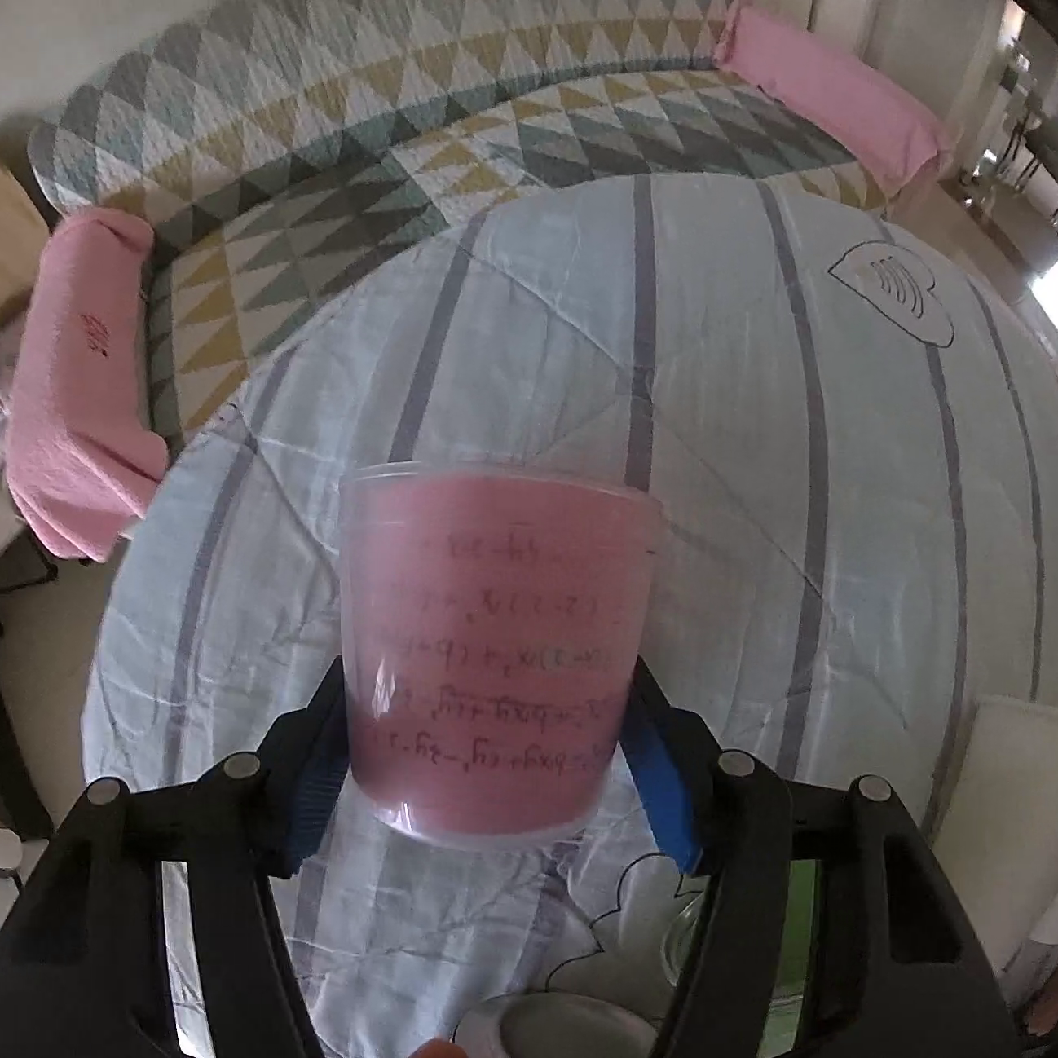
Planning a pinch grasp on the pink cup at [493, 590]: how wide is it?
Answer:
Best guess: 5.7 cm.
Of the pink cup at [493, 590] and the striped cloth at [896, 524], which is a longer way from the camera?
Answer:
The striped cloth, I'd say.
